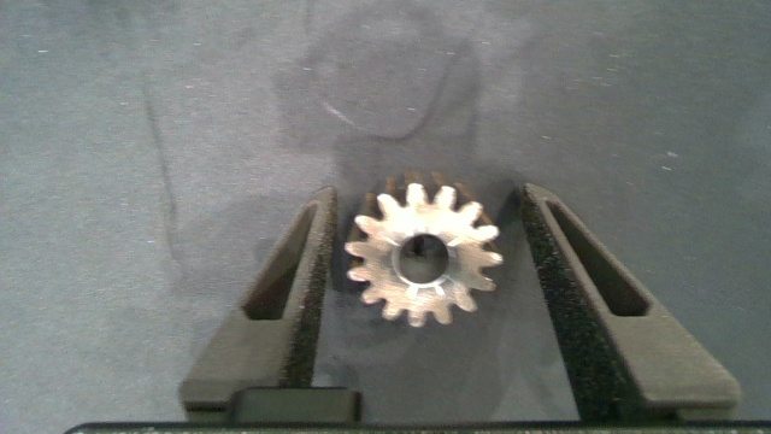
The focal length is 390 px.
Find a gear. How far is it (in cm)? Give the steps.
Location: (424, 254)
Edges: (417, 183), (429, 311)
Size in the image = √((429 − 417)² + (311 − 183)²) = 129 px
True size ≈ 3.6 cm
Distance from the camera = focal length × true size / size in the image = 390 × 3.6 / 129 = 10.9 cm
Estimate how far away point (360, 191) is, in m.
0.13
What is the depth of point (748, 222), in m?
0.13
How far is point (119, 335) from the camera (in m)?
0.14
